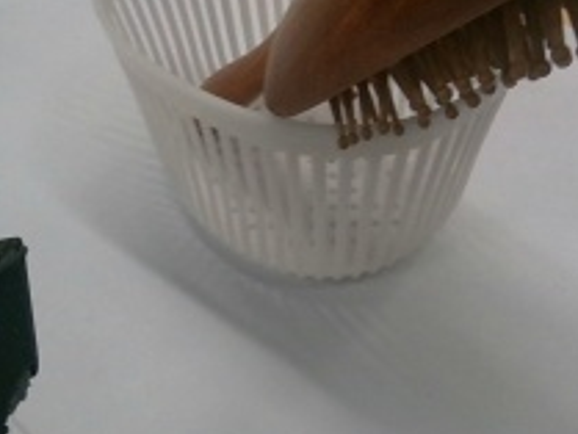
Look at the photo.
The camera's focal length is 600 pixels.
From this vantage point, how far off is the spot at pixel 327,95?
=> Approximately 13.5 cm.
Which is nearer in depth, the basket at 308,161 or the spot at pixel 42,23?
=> The basket at 308,161 is closer to the camera.
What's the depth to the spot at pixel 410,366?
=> Maybe 21.1 cm.
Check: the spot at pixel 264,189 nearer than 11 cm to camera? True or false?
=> False.
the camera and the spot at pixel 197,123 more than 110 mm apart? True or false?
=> True.
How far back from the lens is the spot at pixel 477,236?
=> 23.9 cm, roughly.
